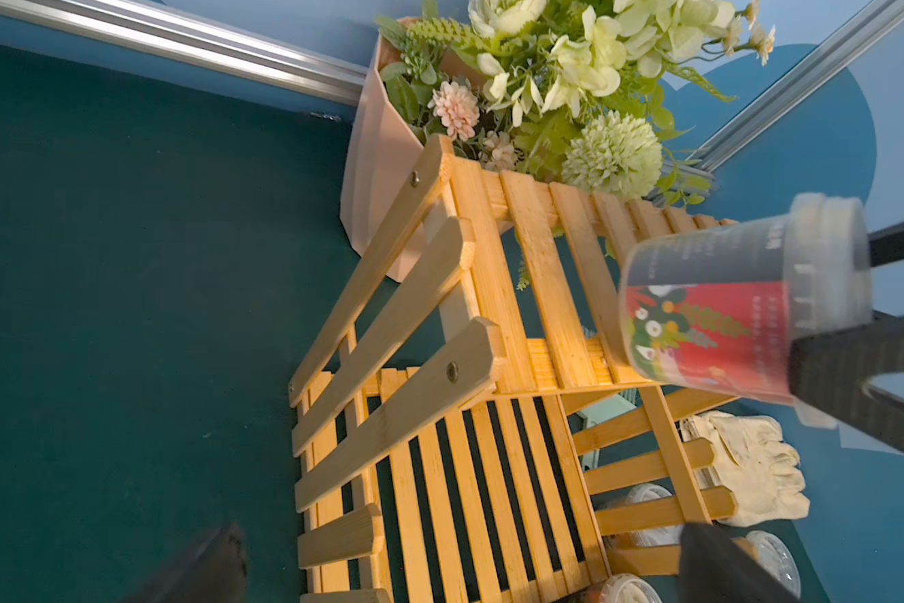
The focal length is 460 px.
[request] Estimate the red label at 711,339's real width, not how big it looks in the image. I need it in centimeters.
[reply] 3.7
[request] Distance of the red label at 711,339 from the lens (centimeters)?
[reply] 15.6
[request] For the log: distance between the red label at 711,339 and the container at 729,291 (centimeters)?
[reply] 1.7
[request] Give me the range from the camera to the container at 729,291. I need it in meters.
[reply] 0.151
